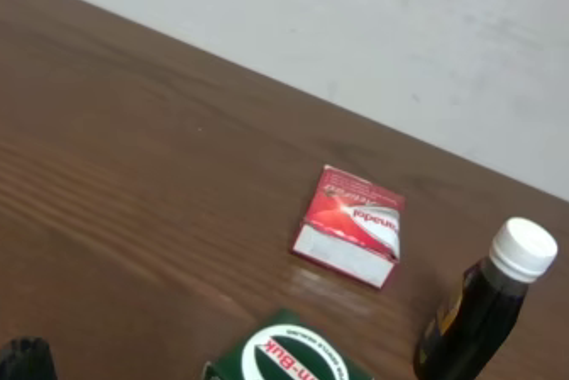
### Planning a pinch grasp on the white cap: how wide is it? A rough figure will do.
3 centimeters

### Judging by the image, how wide do you think the red box is? A rough figure will do.
7 centimeters

### Does the red box or the white cap sit farther from the camera?
the red box

